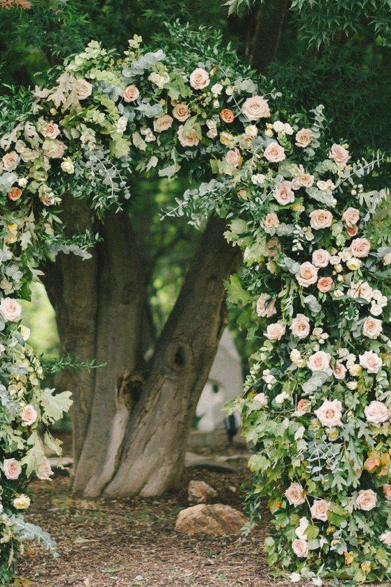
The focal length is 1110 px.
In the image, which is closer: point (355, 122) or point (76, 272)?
point (355, 122)

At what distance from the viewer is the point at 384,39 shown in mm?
6410

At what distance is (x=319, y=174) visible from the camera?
6225 millimetres

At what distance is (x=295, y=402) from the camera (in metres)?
6.23

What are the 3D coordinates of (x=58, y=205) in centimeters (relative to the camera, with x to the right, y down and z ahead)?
(-80, -51, 641)

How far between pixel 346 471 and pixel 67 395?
5.15ft

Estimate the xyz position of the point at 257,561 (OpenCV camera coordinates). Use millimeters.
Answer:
(358, 1556, 6583)

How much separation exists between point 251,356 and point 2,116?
6.39 ft

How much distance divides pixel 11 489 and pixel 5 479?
0.06m

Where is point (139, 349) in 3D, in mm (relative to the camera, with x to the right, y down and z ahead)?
(-425, 419, 8399)

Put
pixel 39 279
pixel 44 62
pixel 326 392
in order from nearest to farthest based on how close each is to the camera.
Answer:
pixel 326 392 → pixel 39 279 → pixel 44 62

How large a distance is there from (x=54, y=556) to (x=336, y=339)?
2.00 meters

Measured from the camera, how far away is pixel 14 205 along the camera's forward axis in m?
6.08

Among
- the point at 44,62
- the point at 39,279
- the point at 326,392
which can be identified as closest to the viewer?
the point at 326,392

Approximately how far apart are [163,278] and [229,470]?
757cm

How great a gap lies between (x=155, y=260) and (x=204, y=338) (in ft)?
23.8

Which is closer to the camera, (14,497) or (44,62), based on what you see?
(14,497)

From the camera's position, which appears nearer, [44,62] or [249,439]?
[249,439]

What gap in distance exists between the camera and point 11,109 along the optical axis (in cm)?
606

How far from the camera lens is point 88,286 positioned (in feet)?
26.7

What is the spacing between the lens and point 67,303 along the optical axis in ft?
26.8

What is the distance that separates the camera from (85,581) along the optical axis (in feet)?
20.4

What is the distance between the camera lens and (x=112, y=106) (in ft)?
19.8
